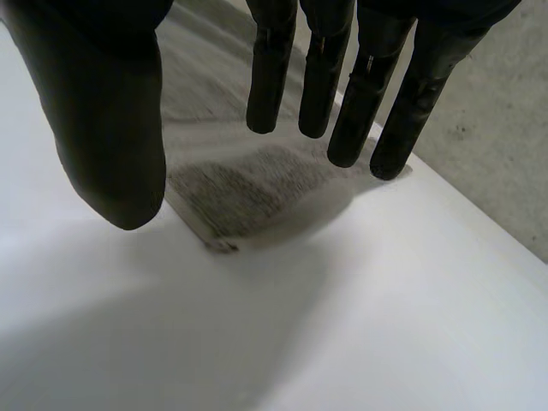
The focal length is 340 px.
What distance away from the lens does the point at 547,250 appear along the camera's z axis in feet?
1.63

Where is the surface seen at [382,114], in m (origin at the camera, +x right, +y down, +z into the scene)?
(0.204, -0.162, 0.616)

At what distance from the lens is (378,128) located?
590mm

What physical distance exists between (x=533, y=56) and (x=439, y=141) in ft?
0.54

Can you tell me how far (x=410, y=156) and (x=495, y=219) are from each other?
0.542ft

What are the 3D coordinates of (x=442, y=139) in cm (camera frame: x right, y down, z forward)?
(28.8, -10.7, 56.4)

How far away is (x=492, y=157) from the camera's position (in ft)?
1.72

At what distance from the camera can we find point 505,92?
1.649 ft

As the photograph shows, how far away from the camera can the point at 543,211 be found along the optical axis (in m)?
0.49

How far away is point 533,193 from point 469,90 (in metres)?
0.18

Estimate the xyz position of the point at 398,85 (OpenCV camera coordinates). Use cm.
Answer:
(22.5, -20.7, 59.2)

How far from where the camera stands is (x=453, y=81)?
1.778 ft

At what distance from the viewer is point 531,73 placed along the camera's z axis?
1.580 ft

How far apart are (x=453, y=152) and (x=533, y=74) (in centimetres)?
14.8

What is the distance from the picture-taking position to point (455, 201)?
48.1 cm

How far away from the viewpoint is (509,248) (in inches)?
17.27

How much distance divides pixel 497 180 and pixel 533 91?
135 millimetres
